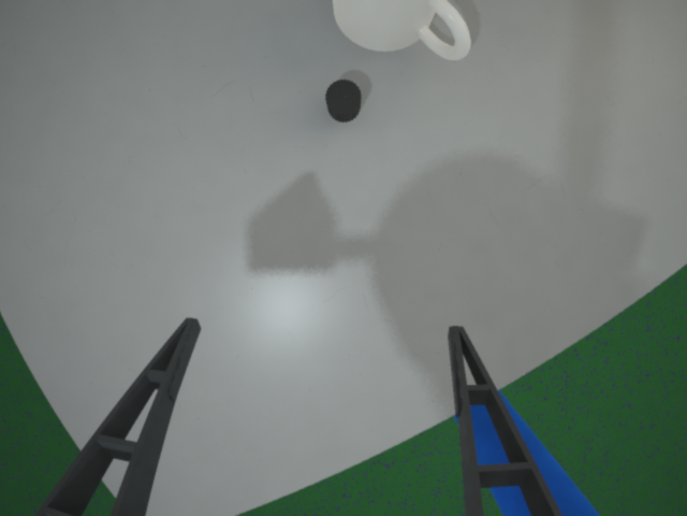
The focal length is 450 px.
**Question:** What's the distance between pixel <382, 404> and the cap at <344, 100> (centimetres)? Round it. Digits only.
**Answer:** 23

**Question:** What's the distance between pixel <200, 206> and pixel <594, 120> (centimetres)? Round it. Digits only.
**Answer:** 32

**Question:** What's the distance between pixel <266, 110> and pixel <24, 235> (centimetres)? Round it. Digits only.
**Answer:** 24

